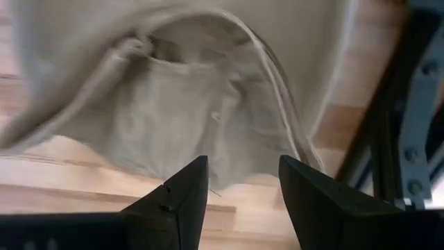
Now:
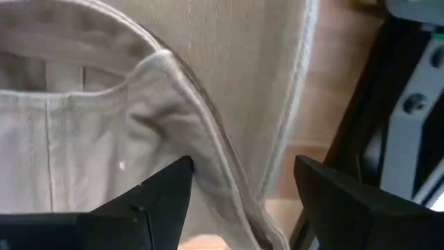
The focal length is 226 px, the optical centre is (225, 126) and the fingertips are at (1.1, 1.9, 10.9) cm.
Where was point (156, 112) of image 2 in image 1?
[244, 79]
